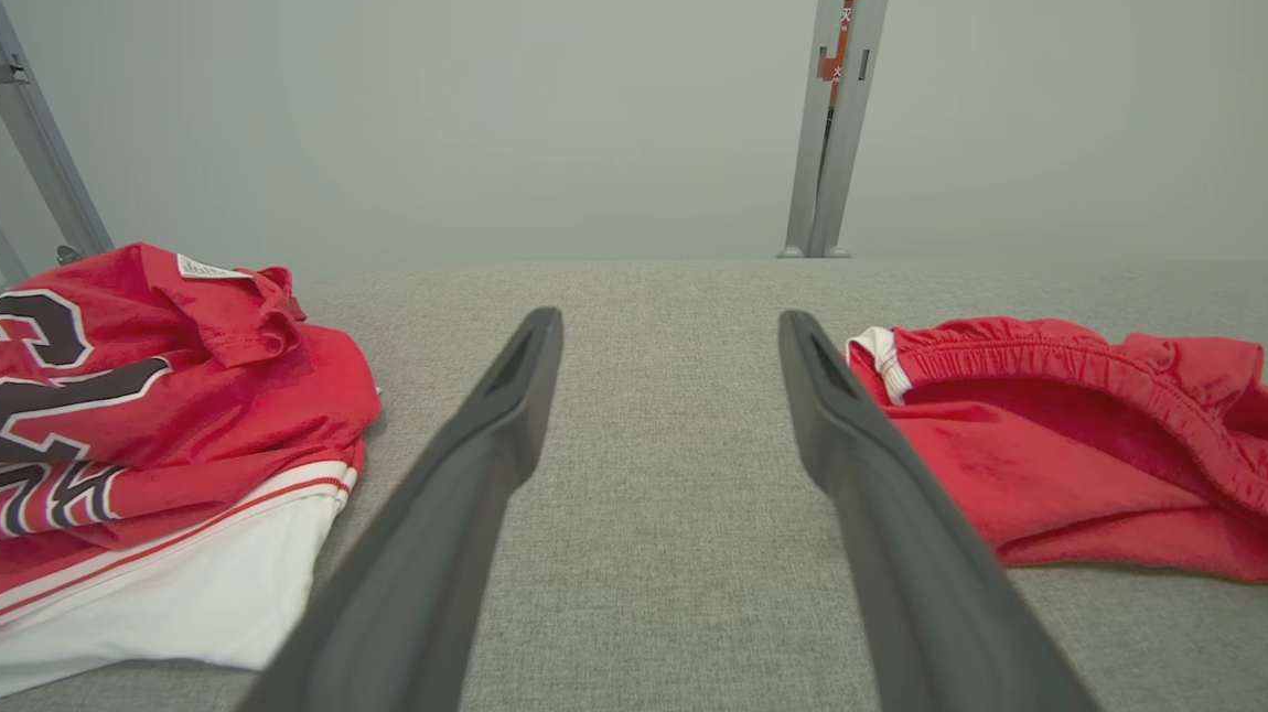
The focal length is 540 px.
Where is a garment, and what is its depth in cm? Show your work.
Location: (1121, 454)
Opposite edges: (1096, 560), (1111, 344)
Size in the image = sqrt((1111 - 1096)^2 + (560 - 344)^2) = 217 px
Actual size: about 8.5 cm
Depth = focal length * actual size / size in the image = 540 * 8.5 / 217 = 21.2 cm
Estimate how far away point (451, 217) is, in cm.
72.5
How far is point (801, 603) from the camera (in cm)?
19.6
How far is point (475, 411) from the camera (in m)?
0.080
